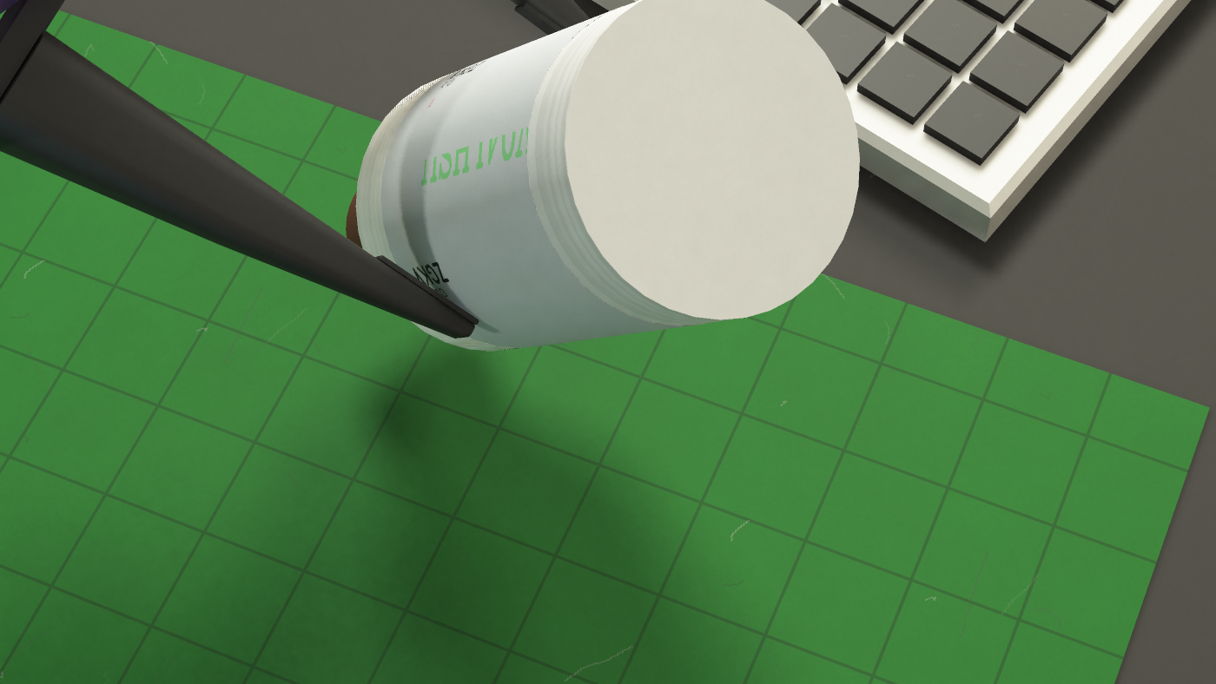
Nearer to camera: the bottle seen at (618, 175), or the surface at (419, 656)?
bottle seen at (618, 175)
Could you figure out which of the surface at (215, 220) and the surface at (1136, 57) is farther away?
surface at (1136, 57)
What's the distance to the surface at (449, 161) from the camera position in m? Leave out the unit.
0.473
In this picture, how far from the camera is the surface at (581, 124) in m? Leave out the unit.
0.430
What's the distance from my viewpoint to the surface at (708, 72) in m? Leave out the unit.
0.441
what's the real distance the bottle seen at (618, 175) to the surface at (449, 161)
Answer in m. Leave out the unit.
0.051
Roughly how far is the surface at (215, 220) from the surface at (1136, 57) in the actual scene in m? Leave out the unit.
0.255
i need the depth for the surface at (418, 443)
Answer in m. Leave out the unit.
0.571
